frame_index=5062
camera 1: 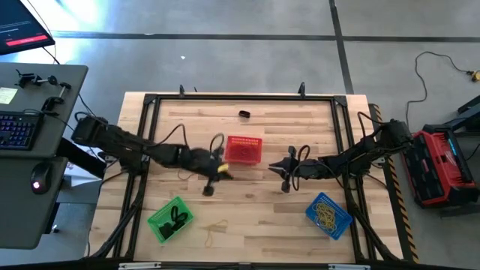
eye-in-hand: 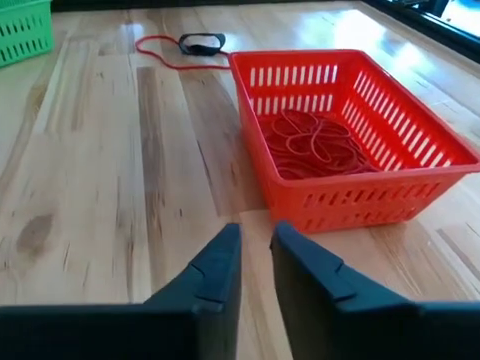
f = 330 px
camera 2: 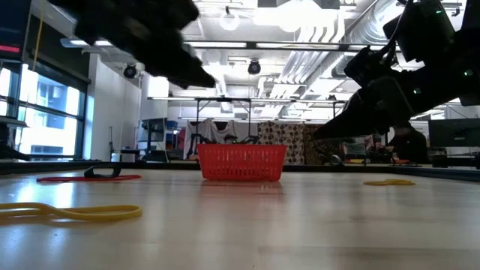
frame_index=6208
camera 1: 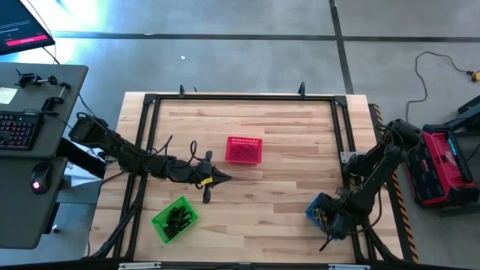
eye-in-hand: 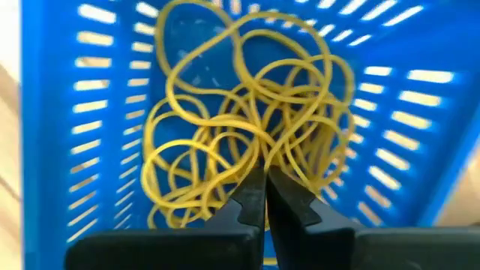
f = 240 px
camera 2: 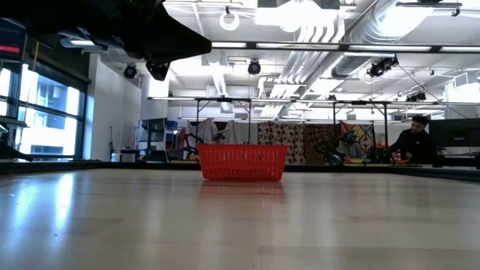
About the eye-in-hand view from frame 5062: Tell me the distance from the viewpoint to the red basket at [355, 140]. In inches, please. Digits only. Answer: 10
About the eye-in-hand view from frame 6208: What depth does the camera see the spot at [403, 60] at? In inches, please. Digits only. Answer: 3
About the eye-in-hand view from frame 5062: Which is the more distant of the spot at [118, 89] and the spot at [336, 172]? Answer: spot at [118, 89]
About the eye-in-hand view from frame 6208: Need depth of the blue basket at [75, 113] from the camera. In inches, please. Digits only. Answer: 3
